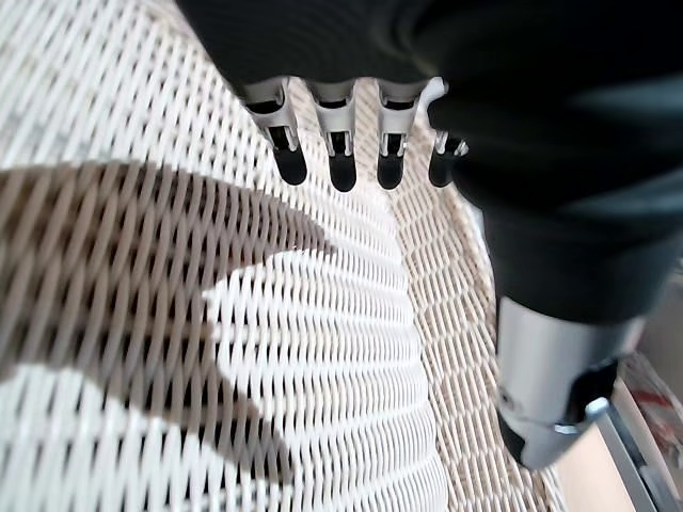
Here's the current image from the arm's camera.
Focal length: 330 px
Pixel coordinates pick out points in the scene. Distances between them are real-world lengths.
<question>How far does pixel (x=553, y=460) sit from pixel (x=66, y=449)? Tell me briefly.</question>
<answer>~11.8 cm</answer>
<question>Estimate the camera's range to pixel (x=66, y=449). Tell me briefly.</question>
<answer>Estimated at 7.2 cm.</answer>
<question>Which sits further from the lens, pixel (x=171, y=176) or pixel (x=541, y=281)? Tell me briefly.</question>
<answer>Pixel (x=171, y=176), it's more distant.</answer>
